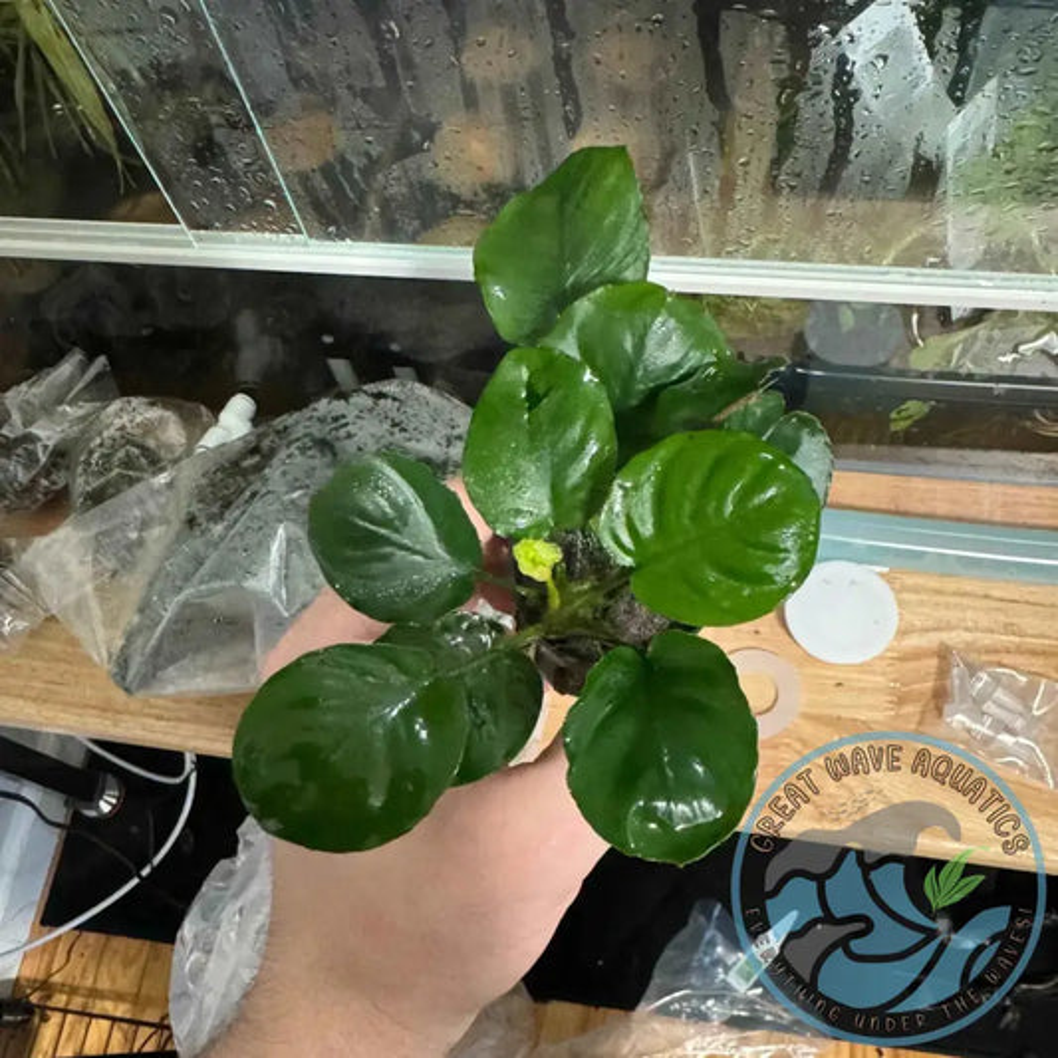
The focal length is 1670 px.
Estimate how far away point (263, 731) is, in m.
0.415
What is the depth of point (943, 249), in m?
0.590
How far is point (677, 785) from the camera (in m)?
0.414
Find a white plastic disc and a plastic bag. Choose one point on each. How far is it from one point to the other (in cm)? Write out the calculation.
White plastic disc: at (842, 614), depth ≈ 65.4 cm
Plastic bag: at (221, 544), depth ≈ 64.2 cm
Offset across the image ≈ 24.3 cm
Depth offset = 65.4 − 64.2 = 1.2 cm
Straight-line distance = √(offset across the image² + depth offset²) = √(24.3² + 1.2²) = 24.3 cm
